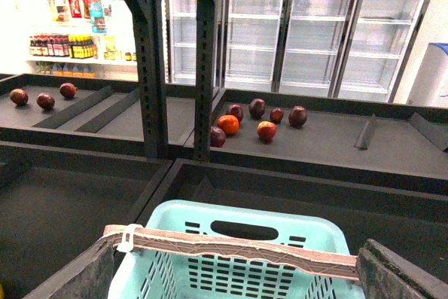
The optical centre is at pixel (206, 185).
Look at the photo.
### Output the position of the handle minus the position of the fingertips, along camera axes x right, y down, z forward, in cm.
[5.1, 3.6, 13.5]

